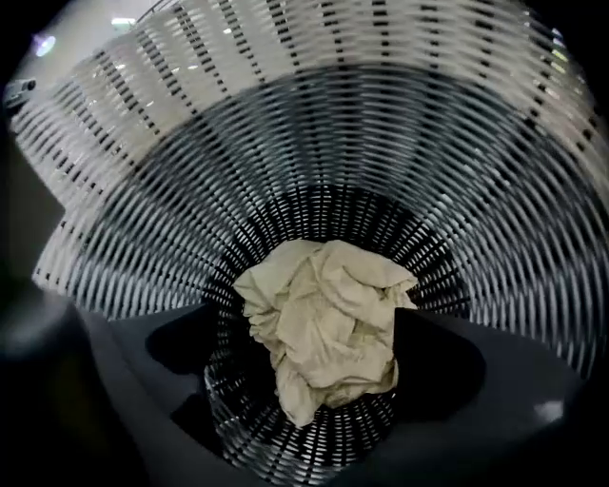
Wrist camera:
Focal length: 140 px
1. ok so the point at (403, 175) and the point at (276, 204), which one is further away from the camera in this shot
point at (276, 204)
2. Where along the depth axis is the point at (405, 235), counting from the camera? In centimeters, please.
18.8
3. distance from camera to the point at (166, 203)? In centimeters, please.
11.9
